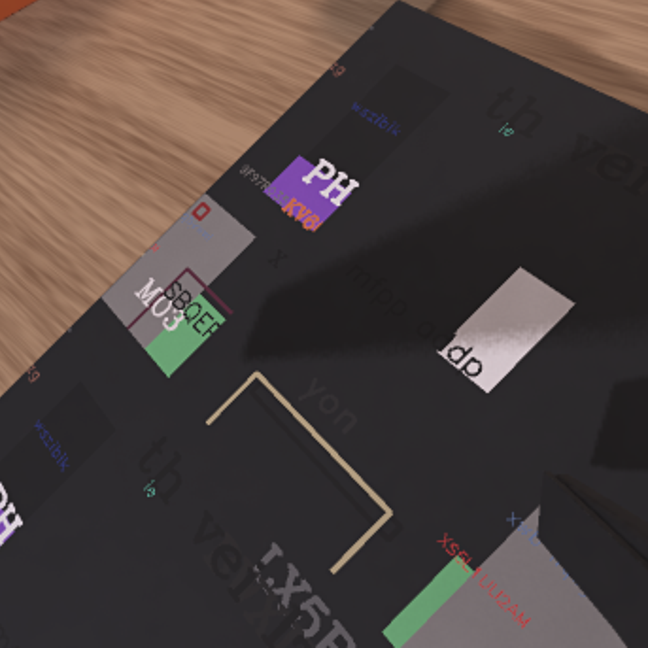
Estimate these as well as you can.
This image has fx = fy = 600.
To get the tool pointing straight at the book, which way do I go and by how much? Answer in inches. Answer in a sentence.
To face the book head-on, the hand should translate 1.5 in to the right and 0.5 in up.
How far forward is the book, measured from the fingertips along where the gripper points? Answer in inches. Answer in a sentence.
Along where the gripper points, the separation between its tips and the book is 1.6 in.
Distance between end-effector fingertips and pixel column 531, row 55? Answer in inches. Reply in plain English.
Straight-line range from the fingertips to pixel column 531, row 55: 6.7 in.
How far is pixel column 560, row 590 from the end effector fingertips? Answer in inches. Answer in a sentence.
The straight-line distance between the gripper tips and pixel column 560, row 590 is 2.6 in.
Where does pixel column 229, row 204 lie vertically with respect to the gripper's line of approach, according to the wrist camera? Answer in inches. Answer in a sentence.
Seen from the wrist camera, pixel column 229, row 204 sits off the gripper axis vertically, at 2.0 in up.
